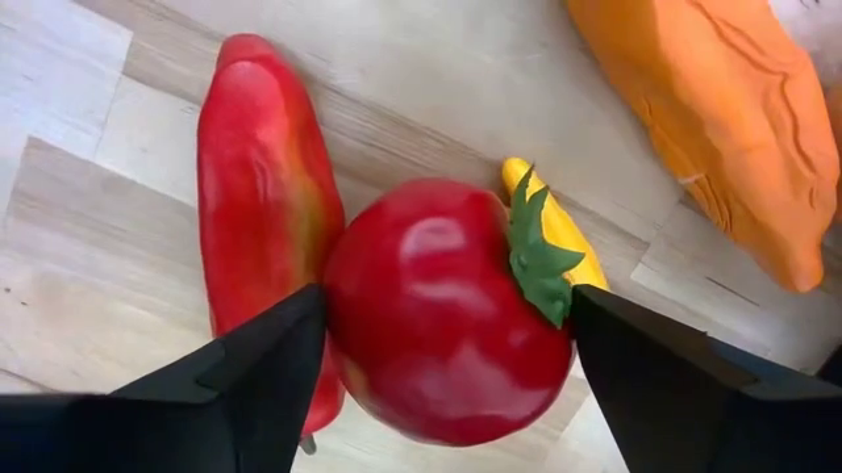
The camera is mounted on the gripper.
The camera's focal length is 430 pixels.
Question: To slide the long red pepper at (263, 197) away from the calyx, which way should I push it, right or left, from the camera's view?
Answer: left

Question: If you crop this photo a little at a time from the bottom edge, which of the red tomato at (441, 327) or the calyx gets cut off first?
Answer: the red tomato

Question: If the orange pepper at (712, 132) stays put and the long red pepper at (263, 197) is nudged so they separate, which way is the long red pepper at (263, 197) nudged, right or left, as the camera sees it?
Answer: left

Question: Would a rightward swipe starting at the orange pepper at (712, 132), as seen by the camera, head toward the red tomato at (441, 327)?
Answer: no

